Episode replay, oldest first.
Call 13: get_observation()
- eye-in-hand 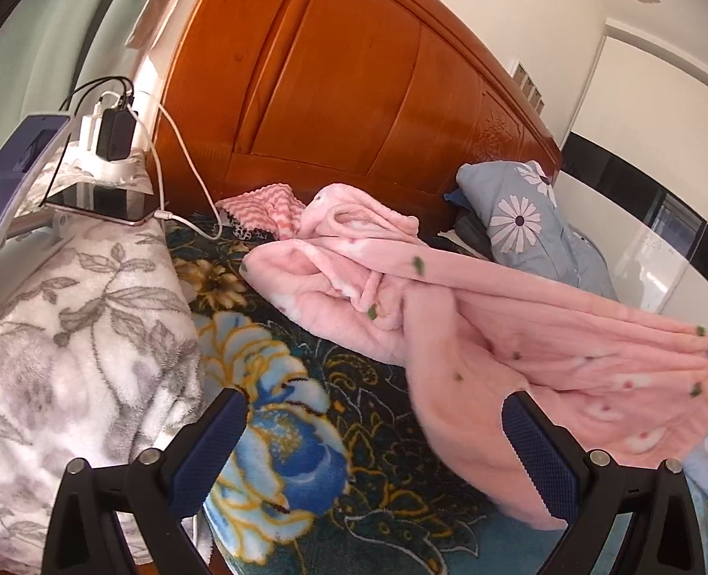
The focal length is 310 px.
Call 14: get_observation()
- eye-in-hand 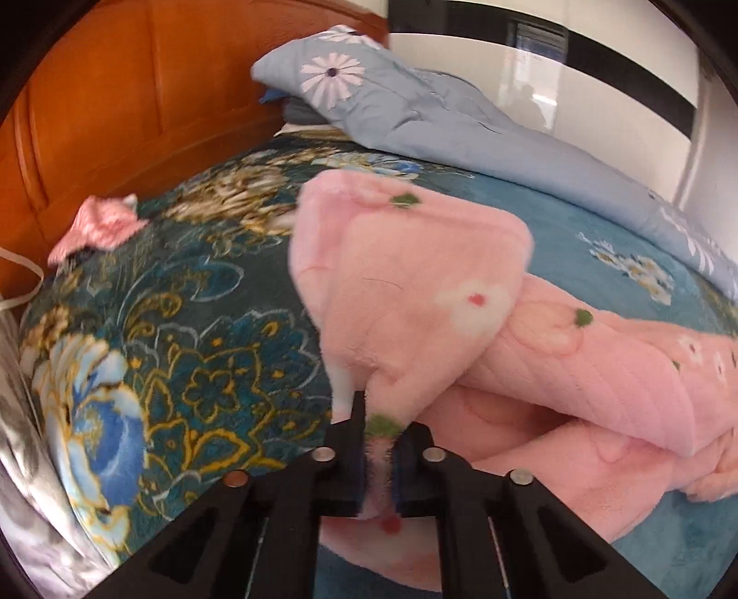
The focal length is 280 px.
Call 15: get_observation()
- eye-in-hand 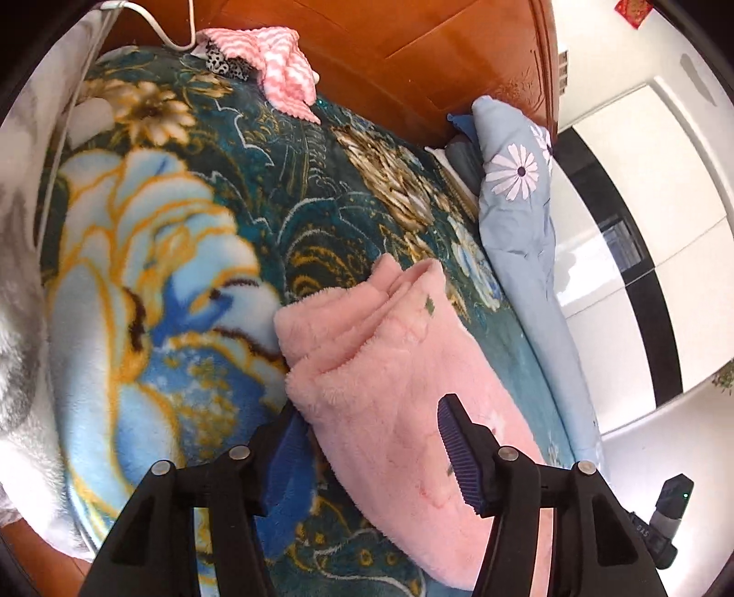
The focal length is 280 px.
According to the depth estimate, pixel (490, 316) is 0.427 m from the camera.
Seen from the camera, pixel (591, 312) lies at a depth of 1.451 m.
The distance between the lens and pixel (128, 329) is 0.075 m.
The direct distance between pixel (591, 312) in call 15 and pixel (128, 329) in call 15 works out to 2.070 m.
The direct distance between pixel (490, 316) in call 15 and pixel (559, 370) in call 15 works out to 0.318 m.
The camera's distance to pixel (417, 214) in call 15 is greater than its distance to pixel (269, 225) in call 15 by 0.222 m.
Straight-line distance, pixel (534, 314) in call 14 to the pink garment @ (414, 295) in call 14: 0.055 m.
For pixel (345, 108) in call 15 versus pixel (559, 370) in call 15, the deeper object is pixel (559, 370) in call 15.
